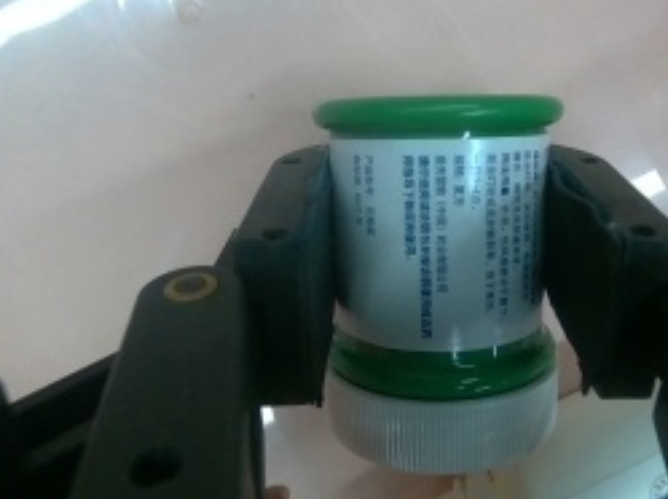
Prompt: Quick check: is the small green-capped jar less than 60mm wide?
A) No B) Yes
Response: B

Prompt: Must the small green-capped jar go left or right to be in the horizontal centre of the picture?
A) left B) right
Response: A

